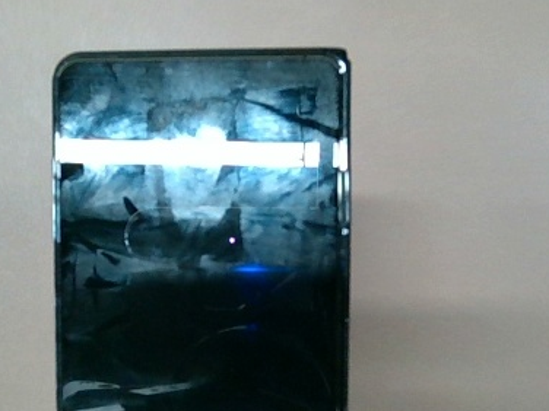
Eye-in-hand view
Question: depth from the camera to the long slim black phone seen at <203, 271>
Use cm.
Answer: The camera is 13.5 cm from the long slim black phone seen at <203, 271>.

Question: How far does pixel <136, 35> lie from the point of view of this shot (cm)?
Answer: Somewhere near 29.9 cm.

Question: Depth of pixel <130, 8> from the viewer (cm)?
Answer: The camera is 29.9 cm from pixel <130, 8>.

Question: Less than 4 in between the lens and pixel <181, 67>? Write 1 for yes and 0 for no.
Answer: 0

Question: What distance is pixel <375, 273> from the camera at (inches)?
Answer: About 12.2 in from the camera.

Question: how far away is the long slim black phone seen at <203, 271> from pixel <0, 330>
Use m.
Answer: Straight line: 0.210 m.

